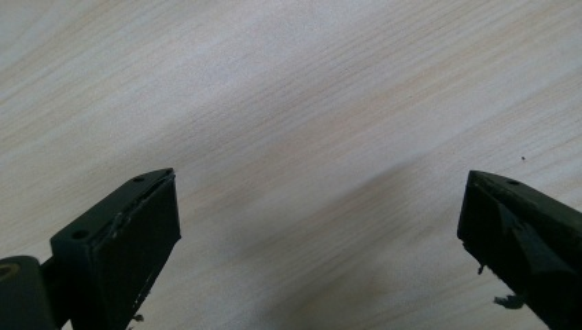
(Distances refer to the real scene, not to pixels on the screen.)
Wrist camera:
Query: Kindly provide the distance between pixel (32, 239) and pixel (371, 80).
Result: I get 15.2cm.
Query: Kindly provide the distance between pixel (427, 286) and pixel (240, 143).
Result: I get 9.2cm.
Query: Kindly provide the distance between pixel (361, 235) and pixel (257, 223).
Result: I get 4.1cm.
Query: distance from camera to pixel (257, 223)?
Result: Its depth is about 11.8cm.
